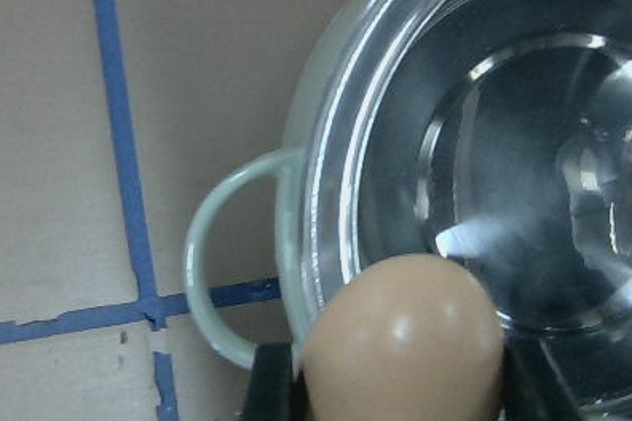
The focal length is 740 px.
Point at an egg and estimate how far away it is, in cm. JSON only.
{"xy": [401, 362], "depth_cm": 14.1}
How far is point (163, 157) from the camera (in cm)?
35.2
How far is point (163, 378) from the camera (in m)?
0.355
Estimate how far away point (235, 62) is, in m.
0.353
